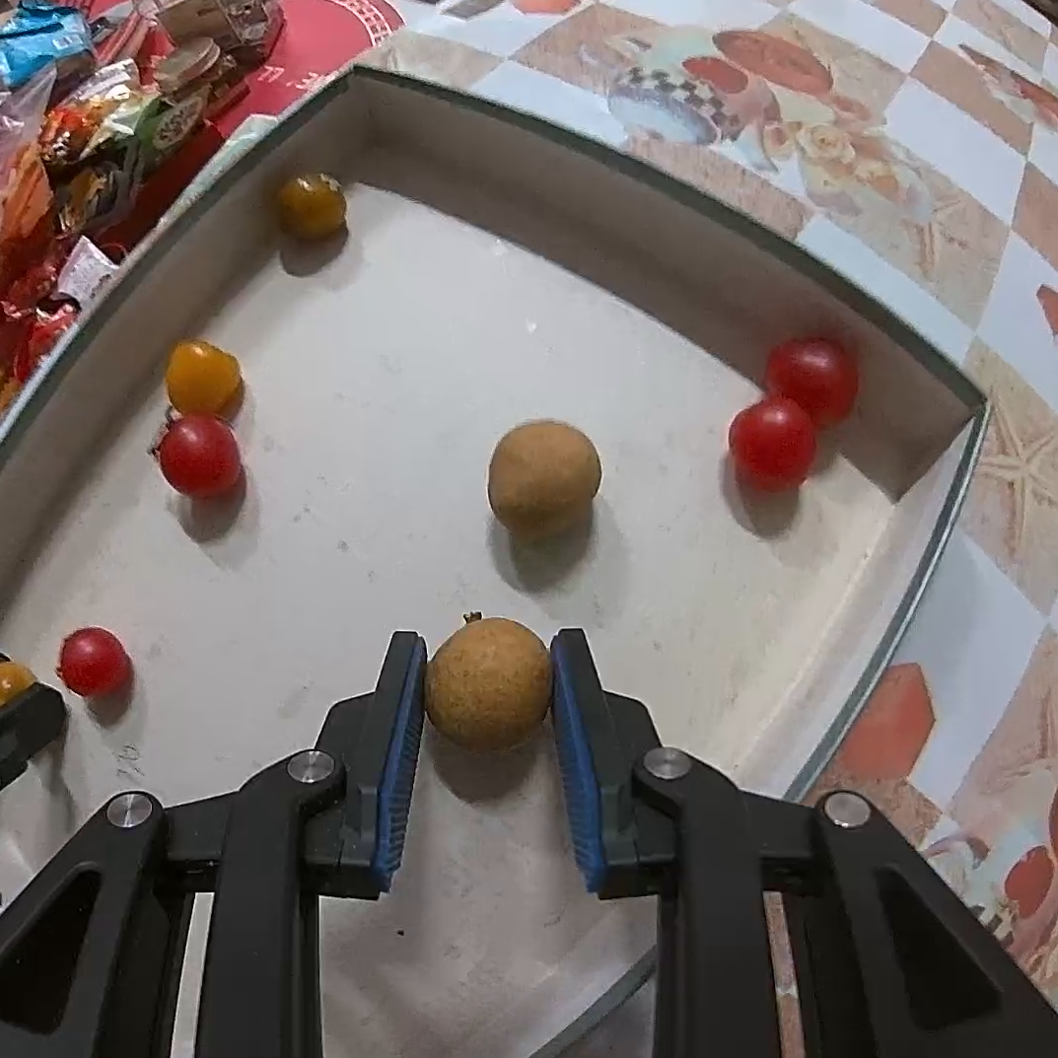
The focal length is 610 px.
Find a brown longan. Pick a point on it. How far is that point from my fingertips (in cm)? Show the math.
Where the fingertips would meet: at (489, 665), depth ≈ 12.9 cm
Brown longan: at (489, 686), depth ≈ 10.8 cm
Forward = object depth - fingertip depth = 10.8 - 12.9 = -2.1 cm
Right of the fingertips ≈ 0.0 cm
Down from the fingertips ≈ -0.2 cm
Total distance = sqrt(forward^2 + right^2 + down^2) = sqrt((-2.1)^2 + 0.0^2 + (-0.2)^2) = 2.1 cm
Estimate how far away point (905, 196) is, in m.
0.155
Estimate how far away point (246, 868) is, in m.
0.057
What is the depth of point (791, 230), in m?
0.159
